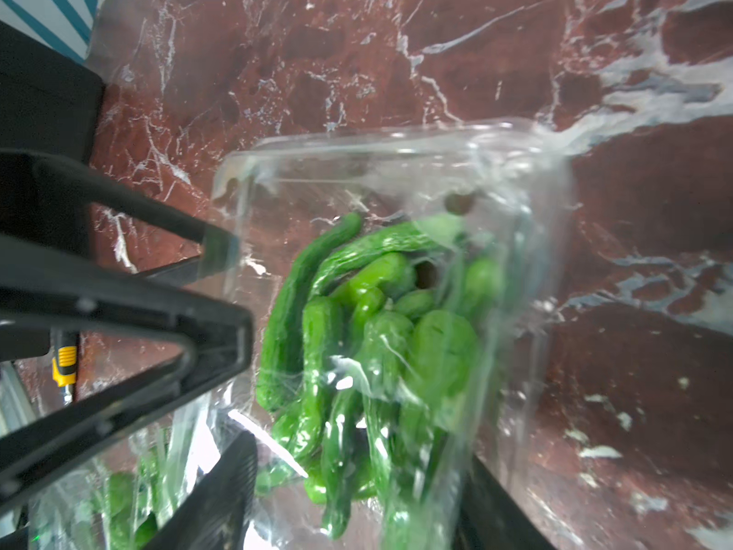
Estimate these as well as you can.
<question>how far away is the surface at (93,63) from the surface at (625,458)
No need to be exact.</question>
<answer>0.59 meters</answer>
<question>Depth estimate for the surface at (457,81), please. No need to be exact.</question>
<answer>0.15 meters</answer>
<question>Is the surface at (625,458) farther from the camera than the surface at (129,39), or is it the other way around?</question>
<answer>the surface at (129,39)</answer>
<question>The surface at (701,19) is how far from the camera? No need to be exact.</question>
<answer>0.12 meters</answer>
<question>the camera and the surface at (678,110) more than 0.25 meters apart? Yes or no?</question>
<answer>no</answer>
<question>how far away is the surface at (612,431) from the camera in this shot
No need to be exact.</question>
<answer>0.12 meters</answer>
<question>From the viewpoint of this shot, is the surface at (93,63) under 0.7 meters away? Yes or no?</question>
<answer>yes</answer>
